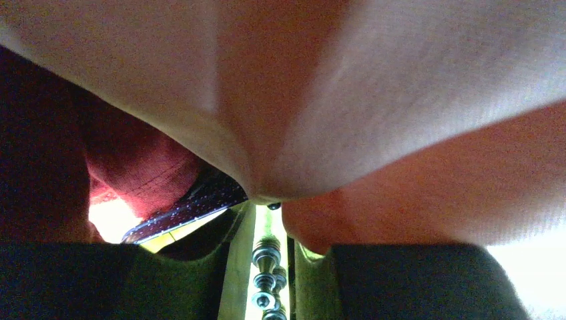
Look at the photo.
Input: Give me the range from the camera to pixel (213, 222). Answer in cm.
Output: 9.8 centimeters.
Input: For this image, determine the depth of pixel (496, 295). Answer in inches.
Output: 1.2 inches.
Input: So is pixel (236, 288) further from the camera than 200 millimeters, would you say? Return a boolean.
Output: False
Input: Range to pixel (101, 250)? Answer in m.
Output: 0.033 meters.
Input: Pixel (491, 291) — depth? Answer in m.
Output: 0.030 meters.
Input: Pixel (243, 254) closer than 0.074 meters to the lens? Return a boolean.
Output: False
